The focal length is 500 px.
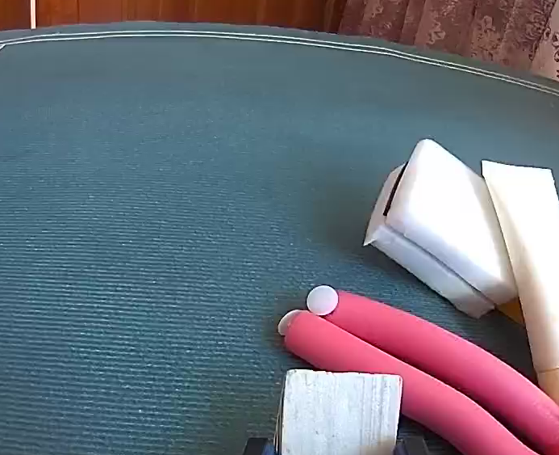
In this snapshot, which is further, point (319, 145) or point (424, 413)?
point (319, 145)

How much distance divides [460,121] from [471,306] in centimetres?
20.5

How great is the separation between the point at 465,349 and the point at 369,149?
162 millimetres

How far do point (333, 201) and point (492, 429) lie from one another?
13.7 cm

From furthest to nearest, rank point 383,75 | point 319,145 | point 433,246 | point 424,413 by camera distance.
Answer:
point 383,75, point 319,145, point 433,246, point 424,413

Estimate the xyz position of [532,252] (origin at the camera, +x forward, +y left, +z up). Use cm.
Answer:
(17.0, -9.5, -0.7)

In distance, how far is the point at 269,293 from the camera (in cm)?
18.8

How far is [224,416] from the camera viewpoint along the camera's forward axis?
145 mm

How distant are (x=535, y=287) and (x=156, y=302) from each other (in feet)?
0.46

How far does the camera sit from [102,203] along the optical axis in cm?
22.3

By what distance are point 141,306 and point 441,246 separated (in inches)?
4.45

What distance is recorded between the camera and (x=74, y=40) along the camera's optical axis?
1.367ft

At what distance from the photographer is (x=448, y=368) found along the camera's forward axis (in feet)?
0.49

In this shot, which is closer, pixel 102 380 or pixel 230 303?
pixel 102 380

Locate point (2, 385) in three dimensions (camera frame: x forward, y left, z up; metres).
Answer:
(0.143, 0.095, -0.048)

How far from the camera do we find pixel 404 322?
0.16 metres

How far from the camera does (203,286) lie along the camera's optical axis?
0.19 m

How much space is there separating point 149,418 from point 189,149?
0.524 ft

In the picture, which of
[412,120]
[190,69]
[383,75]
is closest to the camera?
[412,120]

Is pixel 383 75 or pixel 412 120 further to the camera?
pixel 383 75

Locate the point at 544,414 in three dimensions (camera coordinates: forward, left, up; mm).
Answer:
(137, -87, -59)

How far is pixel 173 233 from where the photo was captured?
0.21 m

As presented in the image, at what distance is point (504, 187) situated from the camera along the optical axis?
18.1cm
